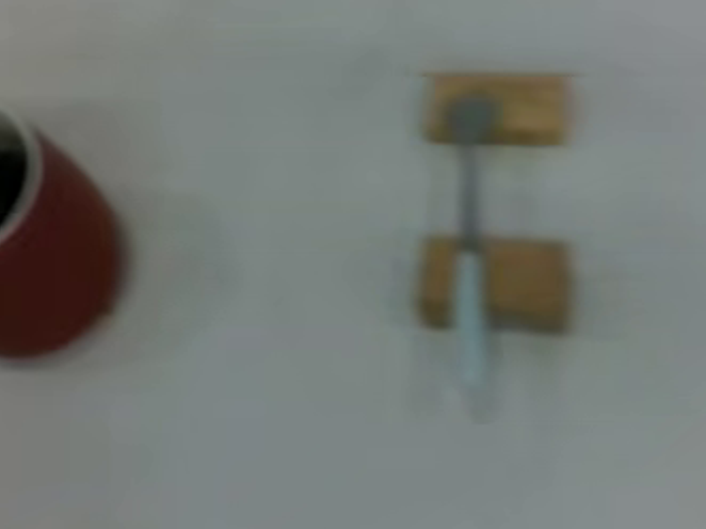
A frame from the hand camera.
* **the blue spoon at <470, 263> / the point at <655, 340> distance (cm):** 8
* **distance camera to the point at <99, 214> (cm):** 56
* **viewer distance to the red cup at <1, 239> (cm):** 49
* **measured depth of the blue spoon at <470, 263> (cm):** 52
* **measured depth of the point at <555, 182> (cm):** 56
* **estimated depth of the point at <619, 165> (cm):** 56
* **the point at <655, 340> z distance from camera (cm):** 52
